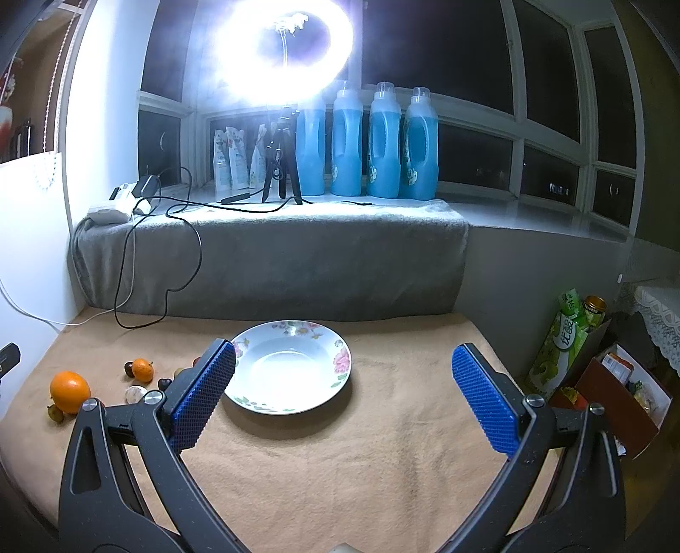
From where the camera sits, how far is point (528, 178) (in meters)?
1.098

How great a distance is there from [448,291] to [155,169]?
1.080m

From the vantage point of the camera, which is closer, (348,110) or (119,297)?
(119,297)

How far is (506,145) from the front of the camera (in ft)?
3.435

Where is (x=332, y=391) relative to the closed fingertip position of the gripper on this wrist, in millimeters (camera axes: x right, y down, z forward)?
(-13, 104, 146)

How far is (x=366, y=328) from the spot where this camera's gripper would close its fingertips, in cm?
31.1

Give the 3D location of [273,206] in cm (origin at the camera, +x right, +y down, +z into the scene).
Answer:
(-12.2, -11.0, 44.4)

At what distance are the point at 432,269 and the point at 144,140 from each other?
0.980m

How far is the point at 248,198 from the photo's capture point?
52.6cm

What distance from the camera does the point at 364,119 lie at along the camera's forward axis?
608mm

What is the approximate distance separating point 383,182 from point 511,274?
36.2 cm

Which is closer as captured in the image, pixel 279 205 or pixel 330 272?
pixel 330 272

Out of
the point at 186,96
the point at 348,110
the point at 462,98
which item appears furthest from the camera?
the point at 462,98

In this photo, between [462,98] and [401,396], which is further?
[462,98]

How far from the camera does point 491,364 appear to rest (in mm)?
318

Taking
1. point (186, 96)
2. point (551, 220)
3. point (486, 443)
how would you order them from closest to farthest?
point (486, 443), point (551, 220), point (186, 96)

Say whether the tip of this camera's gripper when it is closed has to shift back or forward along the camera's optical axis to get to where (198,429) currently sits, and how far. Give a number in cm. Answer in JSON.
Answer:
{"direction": "back", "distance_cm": 6.3}

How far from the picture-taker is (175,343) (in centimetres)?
36.5

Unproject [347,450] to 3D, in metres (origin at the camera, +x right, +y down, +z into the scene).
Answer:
(0.005, 0.188, 0.224)

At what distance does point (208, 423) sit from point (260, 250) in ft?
0.867

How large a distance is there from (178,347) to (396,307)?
15.09 inches

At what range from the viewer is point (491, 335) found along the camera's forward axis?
509mm

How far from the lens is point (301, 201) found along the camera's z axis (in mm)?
496

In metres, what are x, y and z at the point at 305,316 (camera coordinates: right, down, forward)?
(-0.065, 0.083, 0.450)

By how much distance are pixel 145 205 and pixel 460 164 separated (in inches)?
48.60

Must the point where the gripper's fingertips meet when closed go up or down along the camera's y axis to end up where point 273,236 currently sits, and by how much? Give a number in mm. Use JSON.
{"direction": "up", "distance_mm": 86}

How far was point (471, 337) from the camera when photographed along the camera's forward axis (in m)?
0.383
